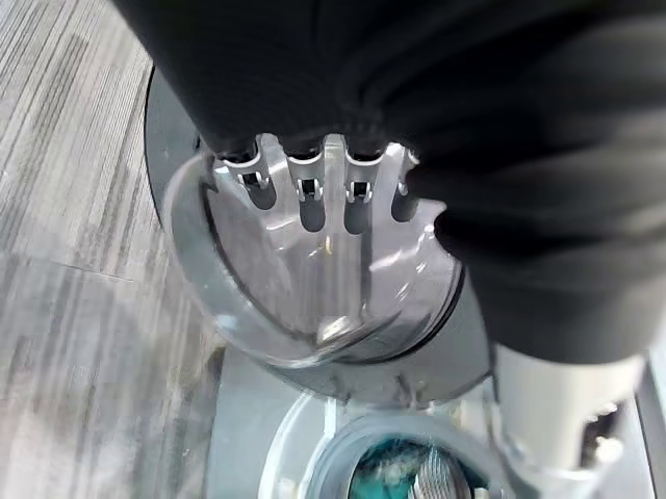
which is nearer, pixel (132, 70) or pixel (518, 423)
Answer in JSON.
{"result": "pixel (518, 423)"}
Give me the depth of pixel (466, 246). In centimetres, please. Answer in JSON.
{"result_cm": 6.8}
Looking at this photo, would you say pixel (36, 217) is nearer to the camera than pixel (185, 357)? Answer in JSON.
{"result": true}
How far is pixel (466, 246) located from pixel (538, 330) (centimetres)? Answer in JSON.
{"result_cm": 2.2}
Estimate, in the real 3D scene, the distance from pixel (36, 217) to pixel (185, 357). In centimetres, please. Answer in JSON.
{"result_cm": 32.1}
